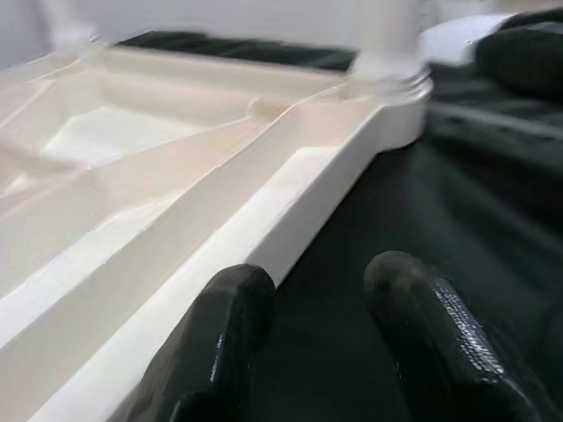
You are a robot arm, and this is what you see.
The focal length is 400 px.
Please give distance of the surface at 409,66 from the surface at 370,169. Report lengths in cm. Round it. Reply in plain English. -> Around 7cm.
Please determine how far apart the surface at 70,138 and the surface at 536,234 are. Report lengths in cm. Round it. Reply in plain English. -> I'd say 34cm.
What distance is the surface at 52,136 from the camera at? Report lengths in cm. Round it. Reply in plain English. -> Depth: 34cm.
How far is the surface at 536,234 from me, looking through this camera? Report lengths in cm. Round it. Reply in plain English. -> Roughly 21cm.
